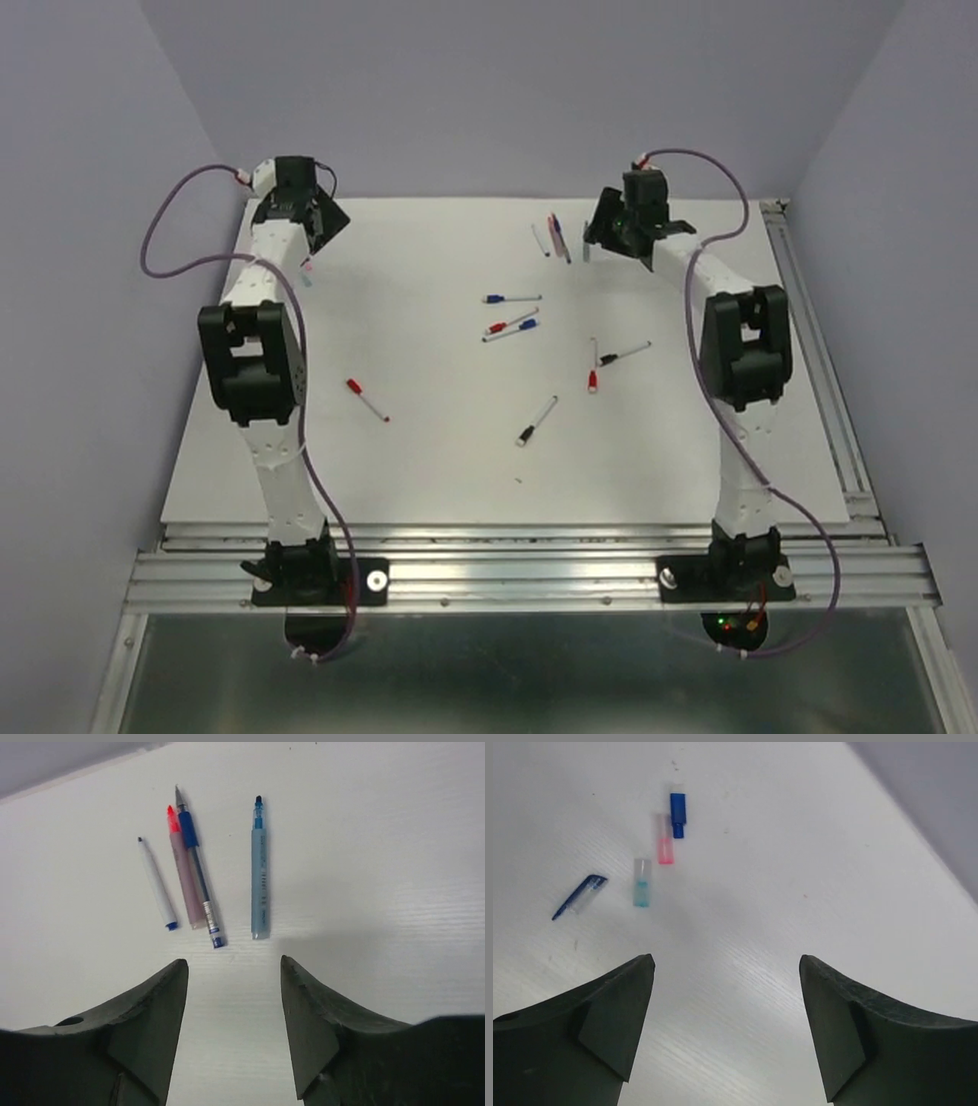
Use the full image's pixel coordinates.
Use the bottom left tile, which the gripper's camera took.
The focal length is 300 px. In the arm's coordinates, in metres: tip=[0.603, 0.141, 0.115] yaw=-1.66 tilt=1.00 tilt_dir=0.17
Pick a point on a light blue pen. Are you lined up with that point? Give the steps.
Light blue pen: pixel (259, 871)
Going straight down, the gripper lands at: (276, 959)
Error right in the picture ≈ -0.008 m
Error up in the picture ≈ 0.065 m
Picture right, in the arm's axes = (cos(yaw), sin(yaw)) = (cos(-1.66), sin(-1.66)) = (-0.089, -0.996)
Picture up, in the arm's axes = (-sin(yaw), cos(yaw)) = (0.996, -0.089)
Move = error right · picture right + error up · picture up = -0.008 · (-0.089, -0.996) + 0.065 · (0.996, -0.089) = (0.065, 0.002) m
Target = tip + move = (0.603, 0.141) + (0.065, 0.002) = (0.668, 0.143) m
Distance to move = √(0.065² + 0.002²) = 0.065 m
Lined up (within 0.02 m)? 0.065 ≥ 0.02, so no
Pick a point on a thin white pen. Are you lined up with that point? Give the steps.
Thin white pen: pixel (157, 884)
Going straight down, the gripper lands at: (276, 959)
Error right in the picture ≈ -0.099 m
Error up in the picture ≈ 0.063 m
Picture right, in the arm's axes = (cos(yaw), sin(yaw)) = (cos(-1.66), sin(-1.66)) = (-0.089, -0.996)
Picture up, in the arm's axes = (-sin(yaw), cos(yaw)) = (0.996, -0.089)
Move = error right · picture right + error up · picture up = -0.099 · (-0.089, -0.996) + 0.063 · (0.996, -0.089) = (0.072, 0.093) m
Target = tip + move = (0.603, 0.141) + (0.072, 0.093) = (0.675, 0.234) m
Distance to move = √(0.072² + 0.093²) = 0.118 m
Lined up (within 0.02 m)? 0.118 ≥ 0.02, so no
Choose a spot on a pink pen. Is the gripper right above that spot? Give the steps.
Pink pen: pixel (184, 878)
Going straight down, the gripper lands at: (276, 959)
Error right in the picture ≈ -0.071 m
Error up in the picture ≈ 0.065 m
Picture right, in the arm's axes = (cos(yaw), sin(yaw)) = (cos(-1.66), sin(-1.66)) = (-0.089, -0.996)
Picture up, in the arm's axes = (-sin(yaw), cos(yaw)) = (0.996, -0.089)
Move = error right · picture right + error up · picture up = -0.071 · (-0.089, -0.996) + 0.065 · (0.996, -0.089) = (0.071, 0.065) m
Target = tip + move = (0.603, 0.141) + (0.071, 0.065) = (0.674, 0.206) m
Distance to move = √(0.071² + 0.065²) = 0.096 m
Lined up (within 0.02 m)? 0.096 ≥ 0.02, so no
